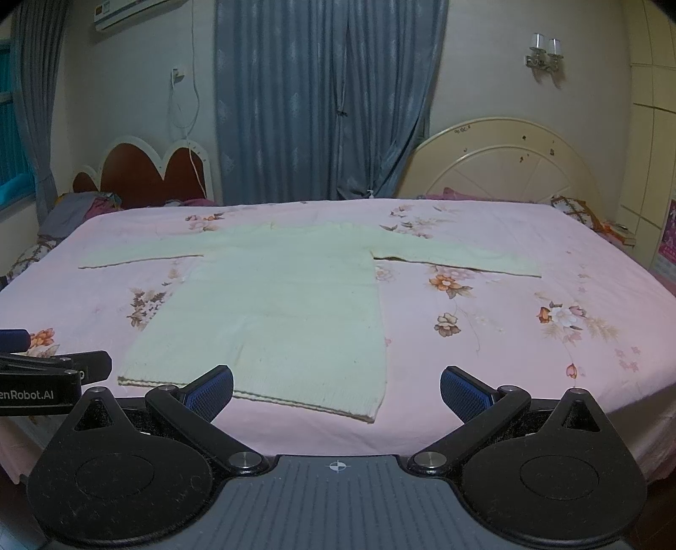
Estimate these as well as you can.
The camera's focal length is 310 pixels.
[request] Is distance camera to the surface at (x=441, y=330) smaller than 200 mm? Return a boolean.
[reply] False
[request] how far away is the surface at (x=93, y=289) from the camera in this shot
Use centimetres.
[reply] 53.6 cm
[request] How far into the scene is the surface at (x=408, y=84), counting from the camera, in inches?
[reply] 63.2 in
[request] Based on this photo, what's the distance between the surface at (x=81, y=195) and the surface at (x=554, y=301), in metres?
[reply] 2.646 m
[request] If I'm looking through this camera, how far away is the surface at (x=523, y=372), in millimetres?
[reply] 340 mm
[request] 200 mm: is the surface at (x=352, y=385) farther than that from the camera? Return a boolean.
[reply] True
